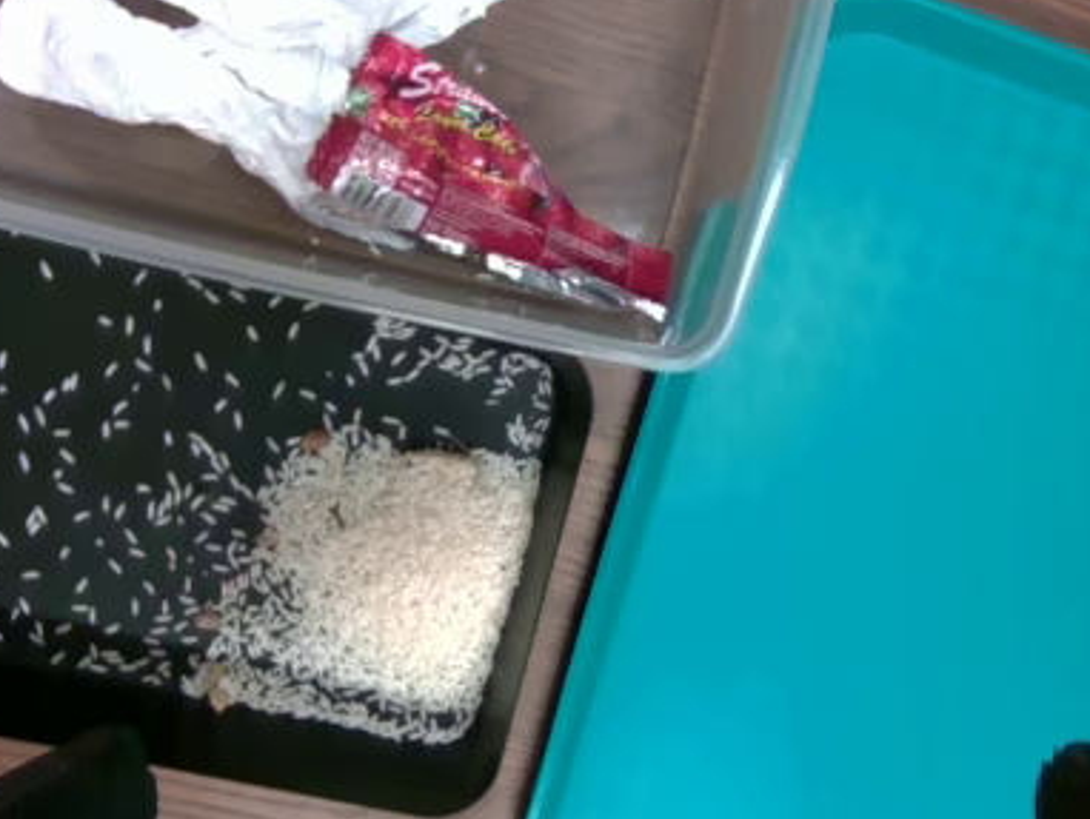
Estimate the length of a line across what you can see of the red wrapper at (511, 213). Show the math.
Physical size ≈ 12.1 cm
Opposite edges: (346, 103), (641, 299)
Apparent size = √((641 − 346)² + (299 − 103)²) = 354 px
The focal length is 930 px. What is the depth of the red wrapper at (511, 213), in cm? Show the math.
Depth = focal length × physical size / apparent size = 930 × 12.1 / 354 = 31.8 cm
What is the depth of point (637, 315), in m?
0.325
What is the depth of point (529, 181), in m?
0.330
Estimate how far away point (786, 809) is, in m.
0.405
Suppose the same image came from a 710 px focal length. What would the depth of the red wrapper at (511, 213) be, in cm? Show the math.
Depth = focal length × physical size / apparent size = 710 × 12.1 / 354 = 24.3 cm
